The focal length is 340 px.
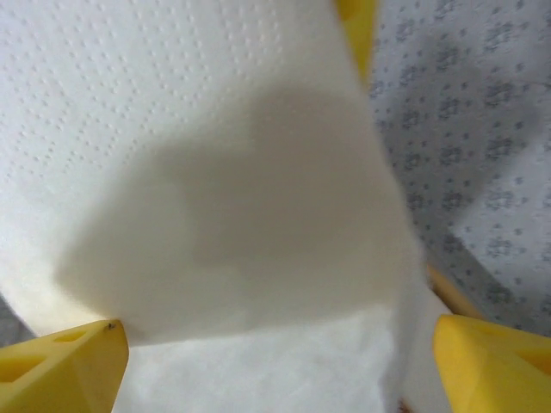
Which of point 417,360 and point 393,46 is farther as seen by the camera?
point 393,46

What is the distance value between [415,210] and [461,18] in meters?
0.37

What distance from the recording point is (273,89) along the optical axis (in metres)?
0.06

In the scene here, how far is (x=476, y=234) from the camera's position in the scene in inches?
24.34

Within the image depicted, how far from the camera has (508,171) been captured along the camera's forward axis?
0.55m

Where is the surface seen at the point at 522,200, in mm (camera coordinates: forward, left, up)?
(540, -399, 10)

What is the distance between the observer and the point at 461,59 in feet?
1.90

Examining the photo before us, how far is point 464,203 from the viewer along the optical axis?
0.63m

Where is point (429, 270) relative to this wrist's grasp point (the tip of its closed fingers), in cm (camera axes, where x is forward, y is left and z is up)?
(48.9, -26.4, -7.5)

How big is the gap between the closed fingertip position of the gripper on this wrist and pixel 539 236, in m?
0.60

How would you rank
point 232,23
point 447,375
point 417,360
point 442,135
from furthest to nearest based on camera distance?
point 442,135 → point 417,360 → point 447,375 → point 232,23

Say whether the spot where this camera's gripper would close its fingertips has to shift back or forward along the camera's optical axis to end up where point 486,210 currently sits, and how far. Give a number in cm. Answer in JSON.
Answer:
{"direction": "forward", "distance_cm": 49.9}

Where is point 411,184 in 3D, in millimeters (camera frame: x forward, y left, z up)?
(720, -291, 48)

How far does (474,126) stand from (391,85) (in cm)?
20.6

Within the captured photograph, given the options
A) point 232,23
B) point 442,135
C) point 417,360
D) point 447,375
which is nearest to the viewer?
point 232,23

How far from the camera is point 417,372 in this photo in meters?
0.46

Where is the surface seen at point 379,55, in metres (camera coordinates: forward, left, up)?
(0.728, -0.223, 0.330)

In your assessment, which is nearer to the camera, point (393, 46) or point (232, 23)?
point (232, 23)

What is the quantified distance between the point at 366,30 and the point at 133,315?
9.4cm

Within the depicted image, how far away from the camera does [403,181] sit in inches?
29.10

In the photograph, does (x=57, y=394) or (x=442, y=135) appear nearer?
(x=57, y=394)

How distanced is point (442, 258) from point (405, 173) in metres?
0.19

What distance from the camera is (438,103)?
0.63 meters

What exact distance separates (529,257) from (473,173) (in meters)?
0.17

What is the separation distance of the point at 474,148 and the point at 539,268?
0.22 m

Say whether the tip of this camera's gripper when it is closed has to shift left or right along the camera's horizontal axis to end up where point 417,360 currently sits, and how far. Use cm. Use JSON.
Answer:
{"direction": "right", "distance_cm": 20.0}

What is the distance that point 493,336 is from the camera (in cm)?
7.7
